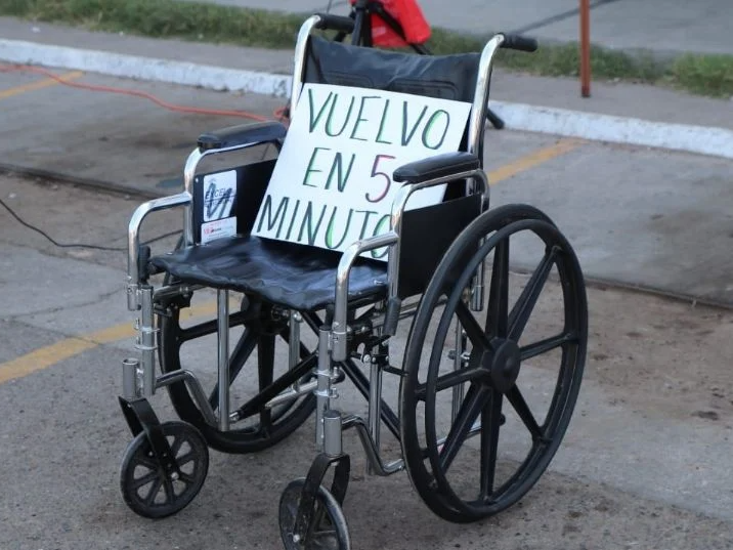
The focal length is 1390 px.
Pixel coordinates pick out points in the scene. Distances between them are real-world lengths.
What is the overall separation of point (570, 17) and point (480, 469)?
5858 mm

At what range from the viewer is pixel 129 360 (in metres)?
3.68

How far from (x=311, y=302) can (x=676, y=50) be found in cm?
541

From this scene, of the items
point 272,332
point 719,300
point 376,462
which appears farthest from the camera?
point 719,300

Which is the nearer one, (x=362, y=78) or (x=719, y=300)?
(x=362, y=78)

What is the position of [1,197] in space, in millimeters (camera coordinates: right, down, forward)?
(-1850, -394, 7056)

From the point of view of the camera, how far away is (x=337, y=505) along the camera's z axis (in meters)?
3.41

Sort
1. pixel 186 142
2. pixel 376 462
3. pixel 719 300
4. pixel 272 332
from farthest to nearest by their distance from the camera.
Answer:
pixel 186 142, pixel 719 300, pixel 272 332, pixel 376 462

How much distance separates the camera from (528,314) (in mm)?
3816

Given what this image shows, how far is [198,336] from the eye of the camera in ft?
13.0

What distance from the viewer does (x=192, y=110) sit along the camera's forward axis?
8.52 metres

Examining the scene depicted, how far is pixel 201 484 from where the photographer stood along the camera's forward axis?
3.96 m

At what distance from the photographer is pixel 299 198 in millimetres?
4031

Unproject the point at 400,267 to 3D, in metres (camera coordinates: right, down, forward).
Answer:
(0.09, -0.02, 3.54)

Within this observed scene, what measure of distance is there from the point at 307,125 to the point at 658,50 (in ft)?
15.3

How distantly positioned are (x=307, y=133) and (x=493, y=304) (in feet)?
2.70

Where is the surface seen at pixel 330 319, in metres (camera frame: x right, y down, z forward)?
(-0.09, 0.11, 3.43)

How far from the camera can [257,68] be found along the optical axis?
9.01m

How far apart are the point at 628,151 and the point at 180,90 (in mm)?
3161

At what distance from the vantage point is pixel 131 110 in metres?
8.66

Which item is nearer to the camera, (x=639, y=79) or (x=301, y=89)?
(x=301, y=89)

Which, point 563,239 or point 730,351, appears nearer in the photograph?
point 563,239

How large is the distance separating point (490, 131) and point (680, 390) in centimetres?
346
